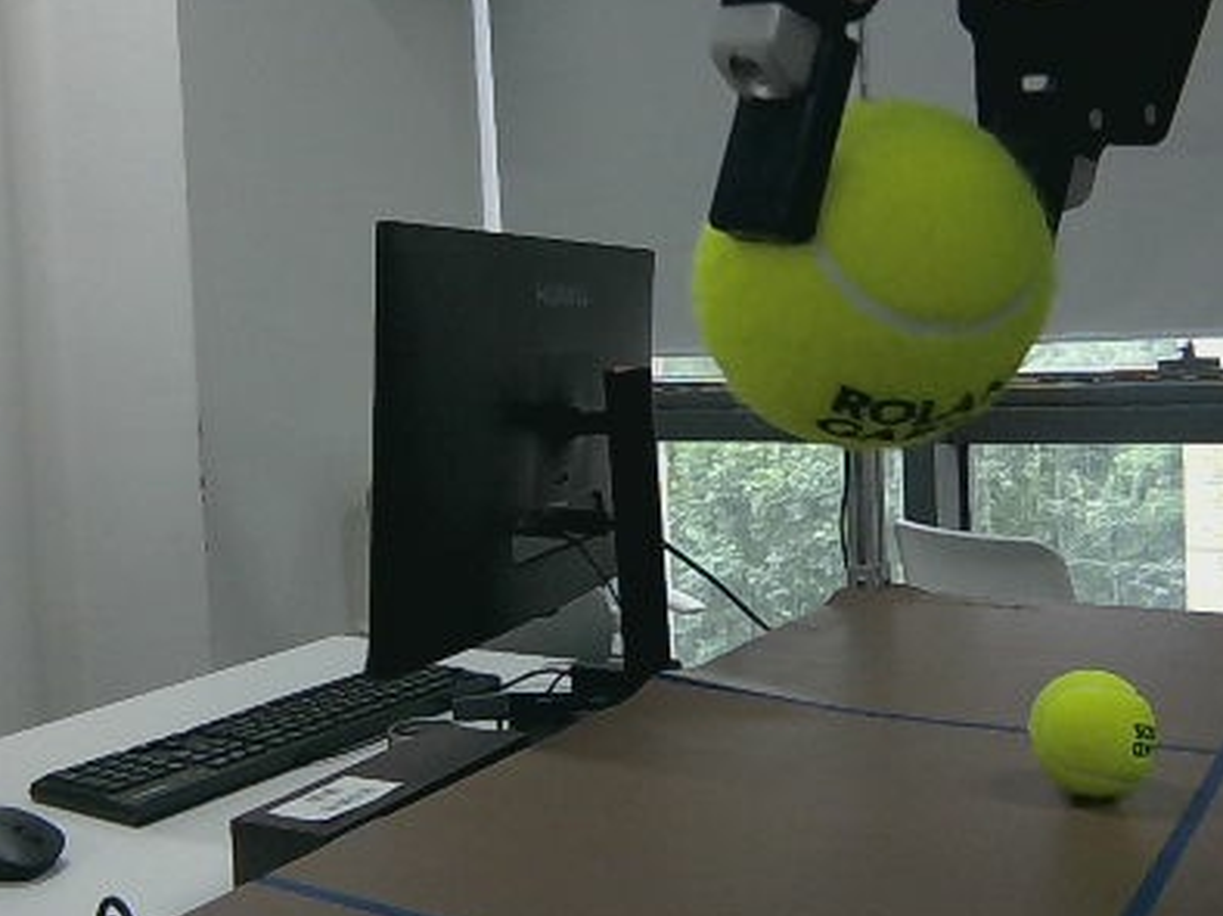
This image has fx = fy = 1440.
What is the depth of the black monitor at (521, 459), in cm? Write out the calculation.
Real span ~ 31.4 cm
Edge pixels: (518, 626), (526, 238)
Apparent span = sqrt((526 - 518)**2 + (626 - 238)**2) = 388 px
Distance from the camera = focal length * real span / apparent span = 1440 * 31.4 / 388 = 116.5 cm
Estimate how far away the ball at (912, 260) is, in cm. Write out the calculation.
Real span ~ 6.7 cm
Edge pixels: (742, 402), (1019, 172)
Apparent span = sqrt((1019 - 742)**2 + (402 - 172)**2) = 360 px
Distance from the camera = focal length * real span / apparent span = 1440 * 6.7 / 360 = 26.8 cm
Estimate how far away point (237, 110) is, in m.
2.363
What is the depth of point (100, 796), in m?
1.142
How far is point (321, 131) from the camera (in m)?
2.533
